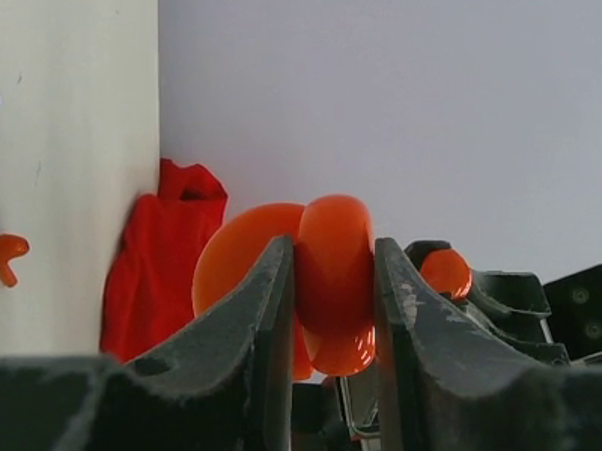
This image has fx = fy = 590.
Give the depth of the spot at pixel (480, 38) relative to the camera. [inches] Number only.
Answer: 31.0
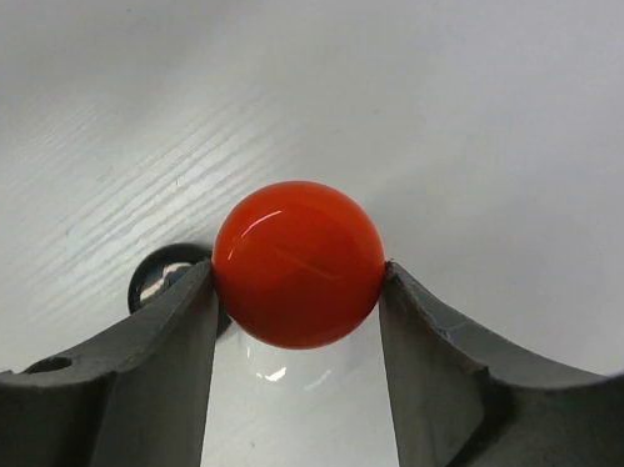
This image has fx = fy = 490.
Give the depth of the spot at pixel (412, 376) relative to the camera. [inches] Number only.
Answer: 4.3
